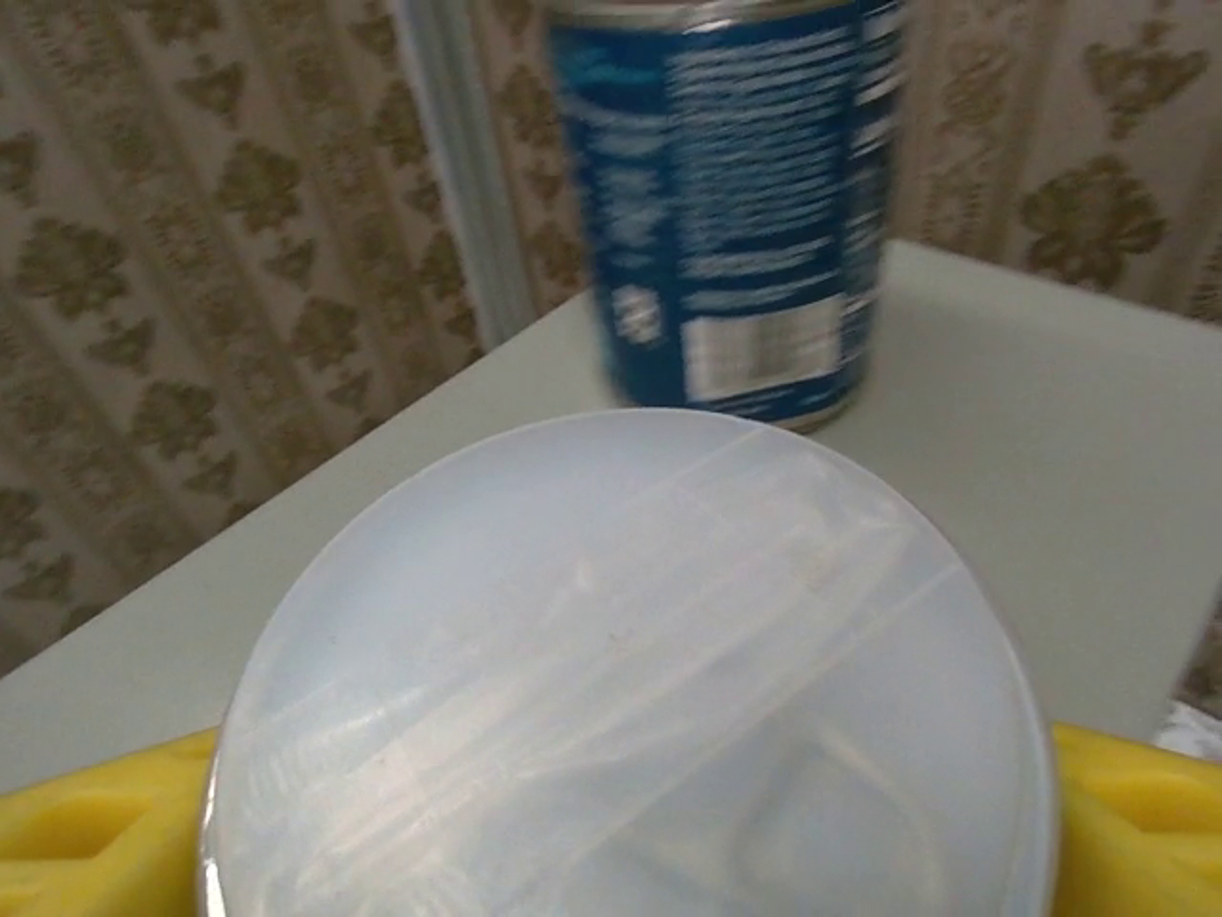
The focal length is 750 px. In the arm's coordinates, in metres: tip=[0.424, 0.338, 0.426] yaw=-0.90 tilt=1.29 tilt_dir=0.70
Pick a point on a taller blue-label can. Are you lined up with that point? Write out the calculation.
Taller blue-label can: pixel (736, 211)
Going straight down, the gripper lands at: (625, 742)
Offset right in the picture ≈ 0.029 m
Offset up in the picture ≈ 0.107 m
Picture right, in the arm's axes = (cos(yaw), sin(yaw)) = (cos(-0.90), sin(-0.90)) = (0.622, -0.783)
Picture up, in the arm's axes = (-sin(yaw), cos(yaw)) = (0.783, 0.622)
Move = offset right × picture right + offset up × picture up = 0.029 × (0.622, -0.783) + 0.107 × (0.783, 0.622) = (0.102, 0.044) m
Goal = tip + move = (0.424, 0.338) + (0.102, 0.044) = (0.526, 0.382) m
Distance to move = √(0.102² + 0.044²) = 0.111 m
Lined up (within 0.02 m)? 0.111 ≥ 0.02, so no
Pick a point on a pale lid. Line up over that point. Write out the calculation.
Pale lid: pixel (631, 669)
Going straight down, the gripper lands at: (625, 742)
Offset right in the picture ≈ 0.004 m
Offset up in the picture ≈ -0.008 m, after correcting for the viewing angle (in raw pixels, the point is above the landing spot)
Picture right, in the arm's axes = (cos(yaw), sin(yaw)) = (cos(-0.90), sin(-0.90)) = (0.622, -0.783)
Picture up, in the arm's axes = (-sin(yaw), cos(yaw)) = (0.783, 0.622)
Move = offset right × picture right + offset up × picture up = 0.004 × (0.622, -0.783) + (-0.008) × (0.783, 0.622) = (-0.004, -0.008) m
Goal = tip + move = (0.424, 0.338) + (-0.004, -0.008) = (0.420, 0.330) m
Distance to move = √((-0.004)² + (-0.008)²) = 0.009 m
Lined up already (within 0.02 m)? 0.009 < 0.02, so yes
